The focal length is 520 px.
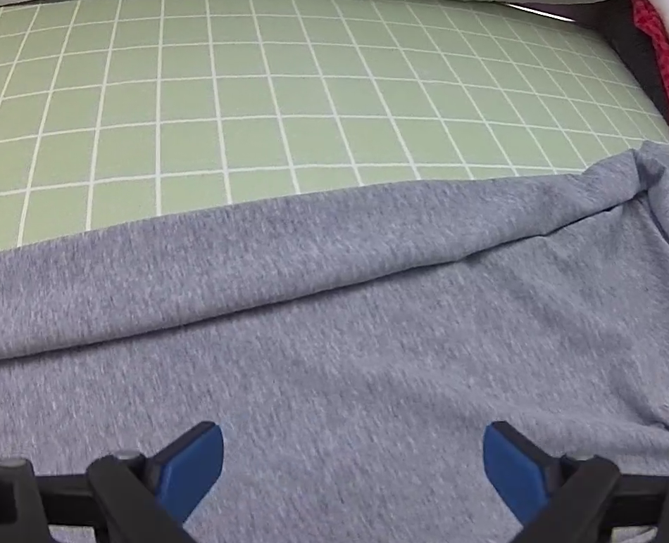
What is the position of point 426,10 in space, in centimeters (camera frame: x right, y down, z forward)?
(8.5, -25.1, 45.3)

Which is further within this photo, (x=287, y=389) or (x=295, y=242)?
(x=295, y=242)

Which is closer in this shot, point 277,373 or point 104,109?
point 277,373

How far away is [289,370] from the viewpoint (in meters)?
0.215

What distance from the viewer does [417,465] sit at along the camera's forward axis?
0.658 feet

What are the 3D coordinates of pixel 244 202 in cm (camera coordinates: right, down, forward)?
(-4.7, -3.7, 27.1)

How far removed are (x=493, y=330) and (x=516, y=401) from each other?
3.9cm

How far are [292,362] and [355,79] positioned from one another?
0.227 metres

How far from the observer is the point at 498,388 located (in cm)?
22.9

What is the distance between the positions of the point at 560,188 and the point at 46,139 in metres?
0.310

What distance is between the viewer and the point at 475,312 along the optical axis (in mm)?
251

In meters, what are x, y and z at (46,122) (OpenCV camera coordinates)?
(-0.179, -0.094, 0.281)

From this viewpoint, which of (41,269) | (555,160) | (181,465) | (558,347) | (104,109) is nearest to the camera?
(181,465)

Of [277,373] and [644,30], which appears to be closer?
[277,373]

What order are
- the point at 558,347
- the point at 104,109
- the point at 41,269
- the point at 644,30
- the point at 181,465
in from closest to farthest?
1. the point at 181,465
2. the point at 41,269
3. the point at 558,347
4. the point at 104,109
5. the point at 644,30

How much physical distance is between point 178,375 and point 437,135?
0.230 m

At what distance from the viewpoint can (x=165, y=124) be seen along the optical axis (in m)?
0.295

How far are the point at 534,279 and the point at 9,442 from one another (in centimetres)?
26.2

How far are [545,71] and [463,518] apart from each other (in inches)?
15.94

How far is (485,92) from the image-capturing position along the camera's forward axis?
15.19 inches

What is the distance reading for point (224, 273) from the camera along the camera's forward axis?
0.739 ft

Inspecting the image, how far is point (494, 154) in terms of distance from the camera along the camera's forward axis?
1.114ft

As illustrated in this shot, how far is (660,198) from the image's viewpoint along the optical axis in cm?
29.5
